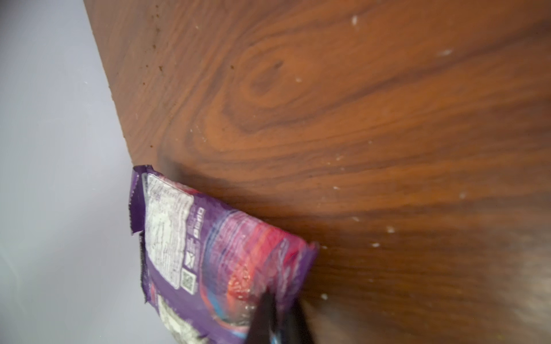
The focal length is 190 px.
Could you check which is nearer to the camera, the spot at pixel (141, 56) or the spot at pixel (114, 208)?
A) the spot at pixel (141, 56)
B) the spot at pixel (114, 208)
A) the spot at pixel (141, 56)
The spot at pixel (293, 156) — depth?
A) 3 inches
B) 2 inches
A) 3 inches
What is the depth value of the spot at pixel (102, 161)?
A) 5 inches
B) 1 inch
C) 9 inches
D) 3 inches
C) 9 inches
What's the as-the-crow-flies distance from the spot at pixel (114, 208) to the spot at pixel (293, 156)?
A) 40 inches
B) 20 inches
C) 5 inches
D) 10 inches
D) 10 inches
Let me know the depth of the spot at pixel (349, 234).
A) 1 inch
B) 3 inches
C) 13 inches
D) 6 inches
B) 3 inches
